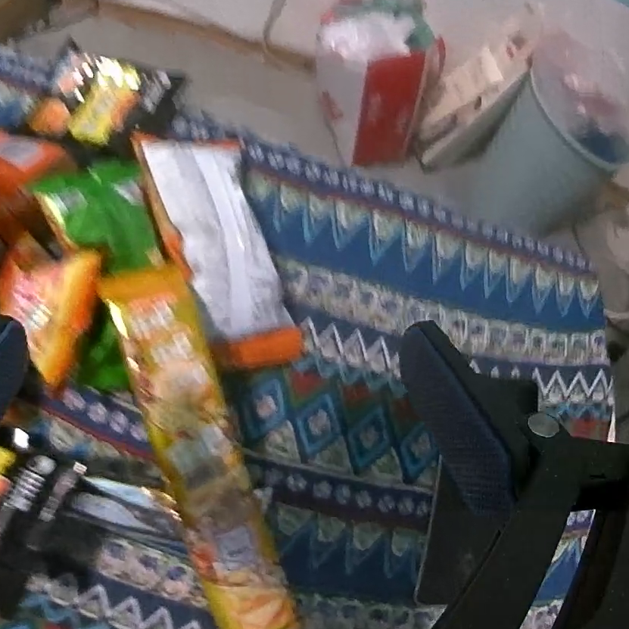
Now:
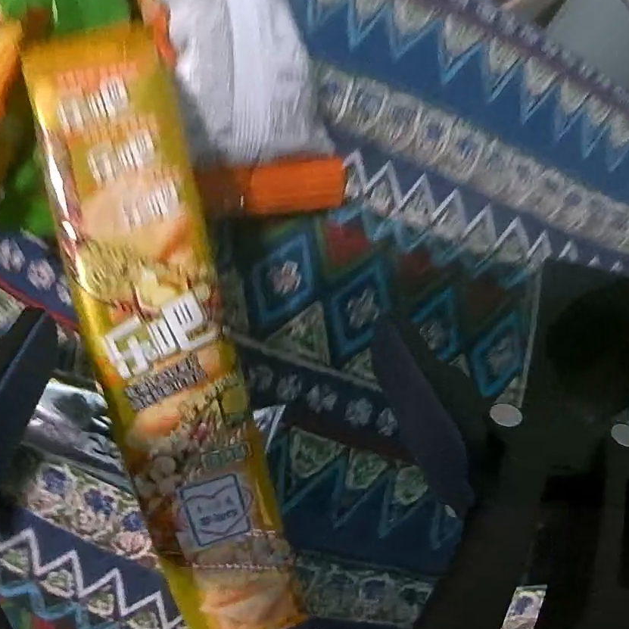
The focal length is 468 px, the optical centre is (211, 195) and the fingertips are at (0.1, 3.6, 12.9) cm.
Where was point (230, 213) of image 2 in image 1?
[227, 369]
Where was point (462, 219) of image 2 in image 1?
[388, 358]
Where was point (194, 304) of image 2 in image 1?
[217, 429]
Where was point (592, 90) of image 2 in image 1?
[491, 246]
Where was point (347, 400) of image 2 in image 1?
[313, 483]
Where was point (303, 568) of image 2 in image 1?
[295, 596]
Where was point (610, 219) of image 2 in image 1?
[508, 339]
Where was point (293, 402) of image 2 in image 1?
[277, 485]
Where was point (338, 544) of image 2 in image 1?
[318, 580]
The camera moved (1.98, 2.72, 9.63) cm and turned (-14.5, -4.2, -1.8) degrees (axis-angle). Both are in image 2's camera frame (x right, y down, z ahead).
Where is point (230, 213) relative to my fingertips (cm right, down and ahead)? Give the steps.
In image 1: (227, 369)
Lens distortion: too large to triangulate
Depth by eye ~ 17.7 cm
Right of the camera = (x - centre x) * depth / focal length = (230 - 211) * 17.7 / 468 = 0.7 cm
Down from the camera = (y - centre y) * depth / focal length = (213 - 195) * 17.7 / 468 = 0.7 cm
From the fingertips = (right, down, depth) - fingertips = (0.7, 0.7, 17.7) - (0.1, 3.6, 12.9) = (0.6, -2.9, 4.8) cm
Between the fingers? no
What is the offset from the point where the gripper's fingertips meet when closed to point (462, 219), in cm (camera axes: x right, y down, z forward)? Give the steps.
In image 1: (388, 358)
Lens distortion: too large to triangulate
Depth by eye ~ 19.1 cm
Right of the camera ~ 11.4 cm
Down from the camera ~ 1.1 cm
From the fingertips = (right, down, depth) - fingertips = (11.4, 1.1, 19.1) - (0.1, 3.6, 12.9) = (11.3, -2.5, 6.2) cm
Between the fingers? no
